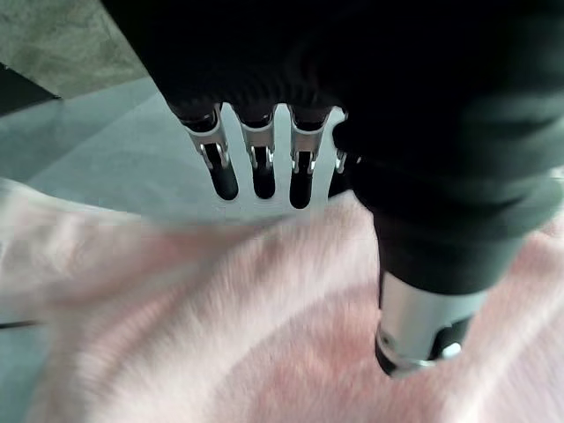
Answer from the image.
estimated depth of the surface at (491, 253) ... 60 millimetres
estimated depth of the surface at (189, 121) ... 114 millimetres
estimated depth of the surface at (315, 144) ... 139 millimetres
estimated depth of the surface at (65, 266) ... 168 millimetres
estimated depth of the surface at (244, 224) ... 163 millimetres
estimated depth of the surface at (136, 226) ... 173 millimetres
the surface at (265, 151) distance from lens ... 146 millimetres
